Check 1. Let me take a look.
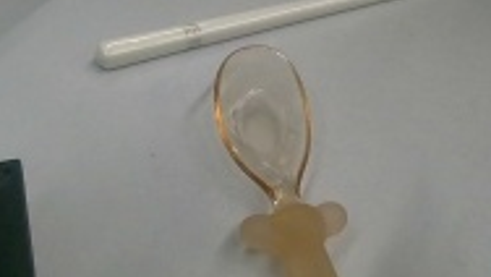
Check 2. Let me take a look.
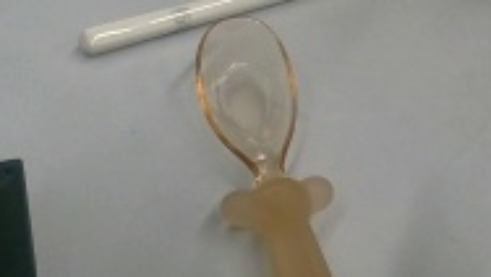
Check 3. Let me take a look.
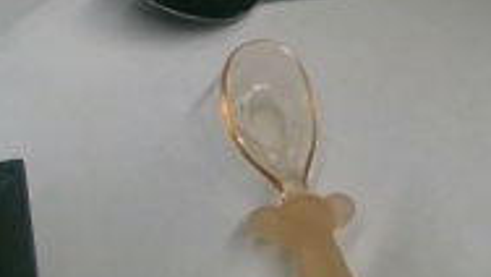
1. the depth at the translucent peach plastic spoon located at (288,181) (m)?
~0.159 m
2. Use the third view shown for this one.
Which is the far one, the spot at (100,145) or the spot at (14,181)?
the spot at (100,145)
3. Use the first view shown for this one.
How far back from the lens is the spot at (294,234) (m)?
~0.142 m
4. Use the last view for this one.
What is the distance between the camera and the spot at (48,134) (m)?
~0.164 m
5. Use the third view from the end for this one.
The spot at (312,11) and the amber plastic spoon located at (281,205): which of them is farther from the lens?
the spot at (312,11)
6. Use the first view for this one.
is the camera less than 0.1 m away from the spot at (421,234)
nope
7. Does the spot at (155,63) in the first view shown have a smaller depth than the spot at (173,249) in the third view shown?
nope
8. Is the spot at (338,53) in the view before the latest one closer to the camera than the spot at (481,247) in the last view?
nope
